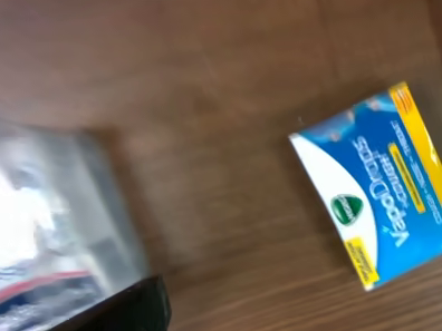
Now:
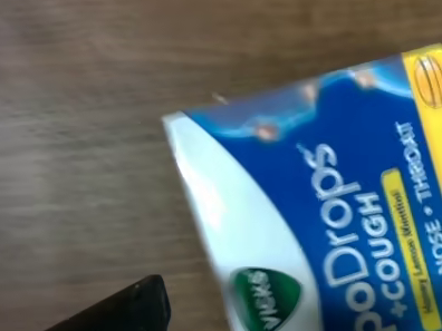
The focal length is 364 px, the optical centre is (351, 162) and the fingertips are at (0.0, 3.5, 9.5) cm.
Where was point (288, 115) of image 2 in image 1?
[343, 127]
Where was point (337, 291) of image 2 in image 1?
[377, 200]
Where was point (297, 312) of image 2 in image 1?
[361, 212]
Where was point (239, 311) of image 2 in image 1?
[337, 216]
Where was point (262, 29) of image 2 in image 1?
[315, 83]
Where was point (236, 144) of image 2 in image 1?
[323, 143]
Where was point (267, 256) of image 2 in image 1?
[344, 190]
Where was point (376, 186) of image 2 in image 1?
[387, 152]
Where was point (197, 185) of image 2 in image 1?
[308, 164]
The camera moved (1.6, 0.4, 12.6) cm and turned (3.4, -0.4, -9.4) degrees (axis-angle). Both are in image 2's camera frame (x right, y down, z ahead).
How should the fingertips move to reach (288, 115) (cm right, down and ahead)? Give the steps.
In image 1: (343, 127)
Lens distortion: small
With the camera's turn undone = (343, 127) rotated by (-3.4, 0.4, 9.4) degrees = (350, 148)
Shift in x = 350 − 288 = 62 px
Pixels from centre = 350 − 351 = -1 px
Depth = (focal length × move right − pixels from centre × move ahead) / shift = (364 × 1.6 − (-1) × 12.6) / 62 = (582.4 − (-12.6)) / 62 = 595 / 62 = 9.6 cm
Right of the camera = (x − centre x) × depth / focal length = (288 − 351) × 9.6 / 364 = -1.7 cm
Down from the camera = (y − centre y) × depth / focal length = (115 − 162) × 9.6 / 364 = -1.2 cm
From the fingertips = (right, down, depth) − fingertips = (-1.7, -1.2, 9.6) − (0.0, 3.5, 9.5) = (-1.7, -4.7, 0.1) cm
Between the fingers? no
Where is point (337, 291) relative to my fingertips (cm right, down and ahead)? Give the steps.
In image 1: (377, 200)
Lens distortion: small
With the camera's turn undone = (377, 200) rotated by (-3.4, 0.4, 9.4) degrees = (371, 226)
Shift in y = 226 − 291 = -65 px
Pixels from centre = 226 − 162 = 64 px
Depth = (focal length × move down − pixels from centre × move ahead) / shift = (364 × 0.4 − 64 × 12.6) / (-65) = (145.6 − 806.4) / (-65) = -660.8 / (-65) = 10.2 cm
Right of the camera = (x − centre x) × depth / focal length = (337 − 351) × 10.2 / 364 = -0.4 cm
Down from the camera = (y − centre y) × depth / focal length = (291 − 162) × 10.2 / 364 = 3.6 cm
From the fingertips = (right, down, depth) − fingertips = (-0.4, 3.6, 10.2) − (0.0, 3.5, 9.5) = (-0.4, 0.1, 0.7) cm
Between the fingers? maybe
